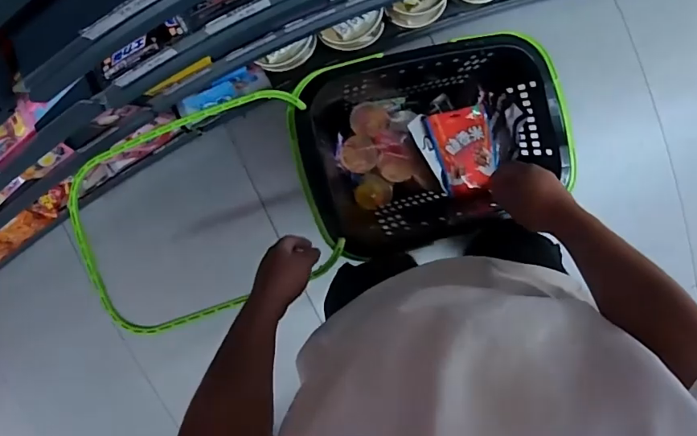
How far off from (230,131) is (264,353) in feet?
2.783

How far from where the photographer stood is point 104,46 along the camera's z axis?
493 millimetres

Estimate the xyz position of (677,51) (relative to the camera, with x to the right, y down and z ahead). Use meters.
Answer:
(0.969, -0.561, 1.212)

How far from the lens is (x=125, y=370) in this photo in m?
1.353

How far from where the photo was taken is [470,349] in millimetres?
331

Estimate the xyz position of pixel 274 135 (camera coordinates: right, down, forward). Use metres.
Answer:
(-0.196, -0.220, 1.299)

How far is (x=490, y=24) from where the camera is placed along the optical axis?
1.221 m

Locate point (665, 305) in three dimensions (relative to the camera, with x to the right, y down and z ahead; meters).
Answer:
(0.259, 0.062, 0.343)

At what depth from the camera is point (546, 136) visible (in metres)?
0.964

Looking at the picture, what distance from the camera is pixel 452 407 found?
27.9 cm

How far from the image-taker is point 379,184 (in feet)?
3.842

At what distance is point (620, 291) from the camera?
1.279ft

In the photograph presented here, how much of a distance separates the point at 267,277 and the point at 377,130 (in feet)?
2.060

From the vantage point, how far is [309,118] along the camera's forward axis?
887 millimetres
